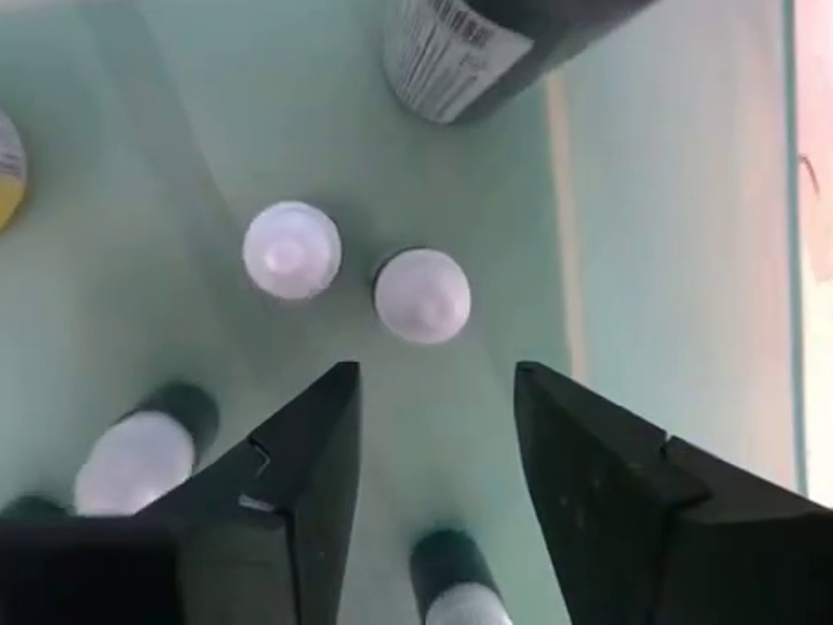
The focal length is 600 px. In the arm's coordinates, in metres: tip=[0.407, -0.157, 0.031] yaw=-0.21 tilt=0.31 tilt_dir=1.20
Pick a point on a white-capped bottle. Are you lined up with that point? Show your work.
White-capped bottle: at (421, 295)
Spot straight below the gripper: (429, 362)
Gap right in the picture ~ -0.006 m
Gap up in the picture ~ 0.018 m
Picture right, in the arm's axes = (cos(yaw), sin(yaw)) = (cos(-0.21), sin(-0.21)) = (0.978, -0.208)
Picture up, in the arm's axes = (-sin(yaw), cos(yaw)) = (0.208, 0.978)
Move = gap right * picture right + gap up * picture up = -0.006 * (0.978, -0.208) + 0.018 * (0.208, 0.978) = (-0.002, 0.019) m
New position = tip + move = (0.407, -0.157) + (-0.002, 0.019) = (0.405, -0.138) m
Length of the move = sqrt((-0.002)**2 + 0.019**2) = 0.019 m
Lined up (within 0.02 m)? 0.019 < 0.02, so yes
